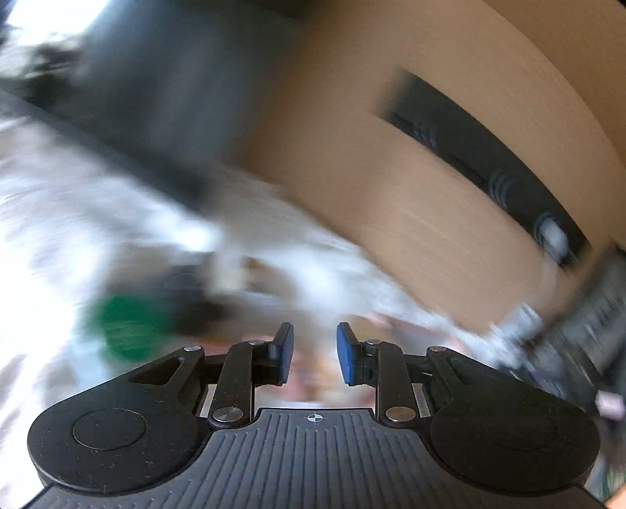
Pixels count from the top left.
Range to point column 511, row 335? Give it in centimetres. 48.9 cm
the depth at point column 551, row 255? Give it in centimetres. 43.8 cm
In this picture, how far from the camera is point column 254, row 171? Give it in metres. 0.433 m
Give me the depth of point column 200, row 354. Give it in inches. 3.3 in
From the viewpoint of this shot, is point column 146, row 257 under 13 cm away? Nope
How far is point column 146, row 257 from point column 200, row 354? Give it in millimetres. 274 mm
